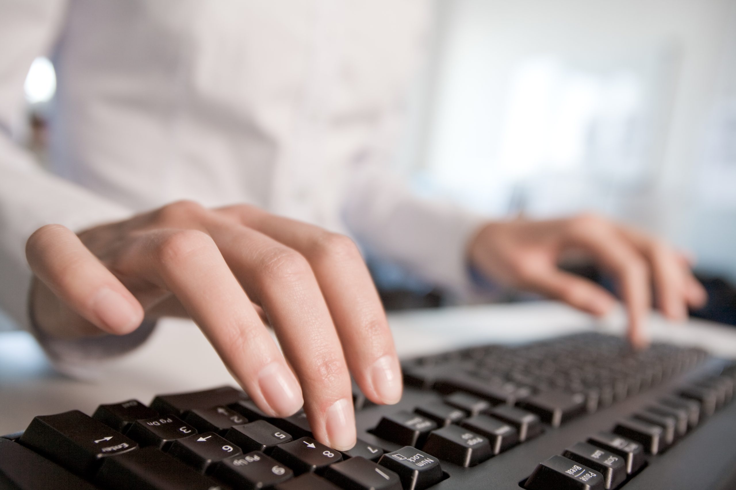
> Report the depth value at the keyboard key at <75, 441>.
173 millimeters.
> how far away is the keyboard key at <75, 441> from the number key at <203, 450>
29 millimeters.
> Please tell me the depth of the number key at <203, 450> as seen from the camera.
175 millimeters.
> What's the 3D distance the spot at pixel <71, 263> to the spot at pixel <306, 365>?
67 millimeters.
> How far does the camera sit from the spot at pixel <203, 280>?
197 millimeters.
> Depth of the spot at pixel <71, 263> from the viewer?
193 millimeters.
